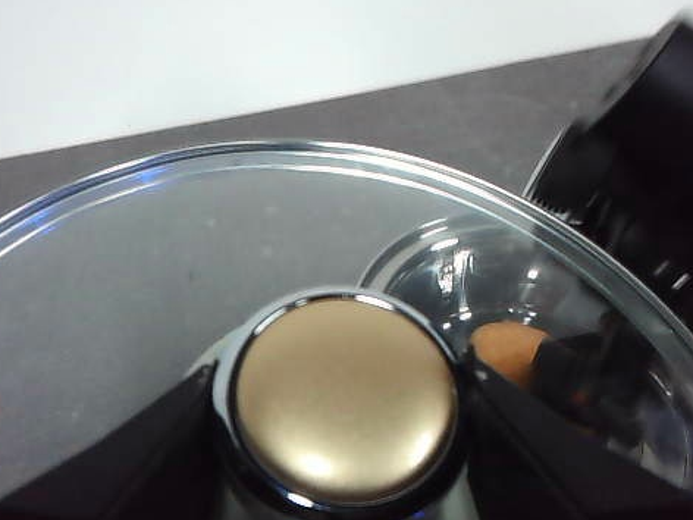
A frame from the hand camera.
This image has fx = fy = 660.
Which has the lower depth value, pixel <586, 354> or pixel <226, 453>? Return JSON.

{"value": "pixel <226, 453>"}

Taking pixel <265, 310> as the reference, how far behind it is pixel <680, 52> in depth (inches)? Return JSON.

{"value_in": 5.8}

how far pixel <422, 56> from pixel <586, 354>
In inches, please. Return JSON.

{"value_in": 28.2}

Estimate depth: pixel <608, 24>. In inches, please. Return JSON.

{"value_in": 35.5}

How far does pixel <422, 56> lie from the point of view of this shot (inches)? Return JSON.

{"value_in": 33.6}

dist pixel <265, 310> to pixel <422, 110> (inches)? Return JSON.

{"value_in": 29.6}

